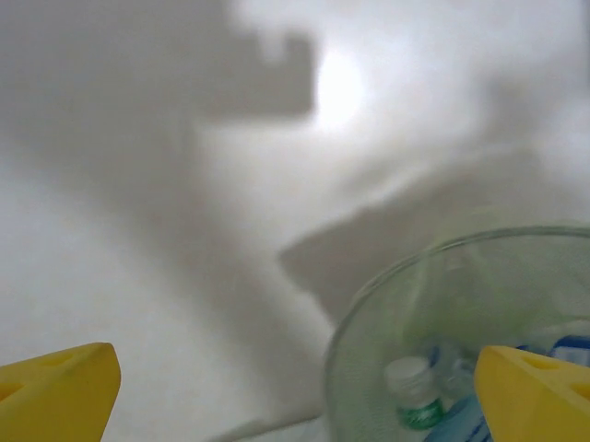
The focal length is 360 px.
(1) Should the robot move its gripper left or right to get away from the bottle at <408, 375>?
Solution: left
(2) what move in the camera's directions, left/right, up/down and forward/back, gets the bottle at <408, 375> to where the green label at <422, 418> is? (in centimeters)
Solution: right: 0.7; down: 3.1; back: 1.5
